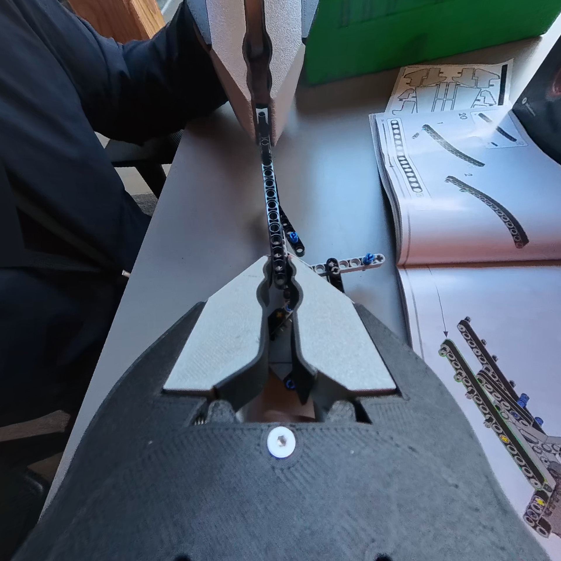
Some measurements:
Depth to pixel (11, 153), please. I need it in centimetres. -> About 20.1 cm.
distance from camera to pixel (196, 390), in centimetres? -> About 6.4 cm.
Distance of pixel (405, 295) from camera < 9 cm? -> No.
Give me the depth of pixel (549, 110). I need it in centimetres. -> About 19.3 cm.
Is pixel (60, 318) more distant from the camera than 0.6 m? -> No.
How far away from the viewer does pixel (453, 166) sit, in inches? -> About 7.8 in.
